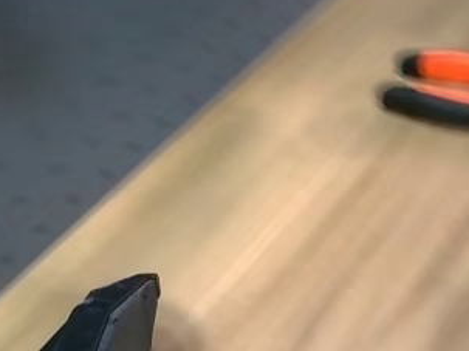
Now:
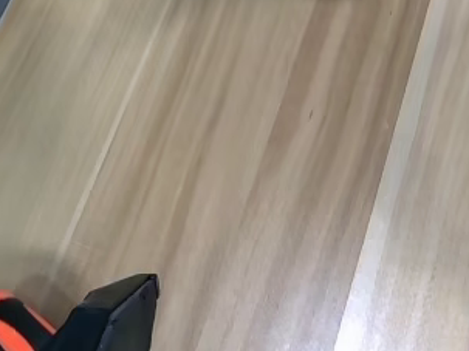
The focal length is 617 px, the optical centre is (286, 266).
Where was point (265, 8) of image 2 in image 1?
[444, 169]
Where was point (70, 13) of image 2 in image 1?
[271, 120]
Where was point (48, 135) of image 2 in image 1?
[218, 212]
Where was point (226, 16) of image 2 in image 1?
[407, 165]
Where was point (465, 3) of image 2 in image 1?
out of view
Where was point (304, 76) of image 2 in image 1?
[463, 237]
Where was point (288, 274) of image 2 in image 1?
out of view
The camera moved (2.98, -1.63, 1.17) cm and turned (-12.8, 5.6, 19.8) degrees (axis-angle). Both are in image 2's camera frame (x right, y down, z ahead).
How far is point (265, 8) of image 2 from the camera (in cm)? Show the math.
Same point in image 1: (444, 169)
Lens distortion: small
With the camera's turn undone = (444, 169) rotated by (12.8, -5.6, -19.8) degrees = (322, -16)
Shift in x = 322 − 265 = 57 px
Pixels from centre = 322 − 286 = 36 px
Depth = (focal length × move right − pixels from centre × move ahead) / shift = (617 × 2.98 − 36 × 1.17) / 57 = (1838.66 − 42.12) / 57 = 1796.54 / 57 = 31.5 cm
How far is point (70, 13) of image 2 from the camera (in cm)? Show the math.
Same point in image 1: (271, 120)
Lens distortion: small
With the camera's turn undone = (271, 120) rotated by (12.8, -5.6, -19.8) degrees = (129, -10)
Shift in x = 129 − 70 = 59 px
Pixels from centre = 129 − 286 = -157 px
Depth = (focal length × move right − pixels from centre × move ahead) / shift = (617 × 2.98 − (-157) × 1.17) / 59 = (1838.66 − (-183.69)) / 59 = 2022.35 / 59 = 34.3 cm
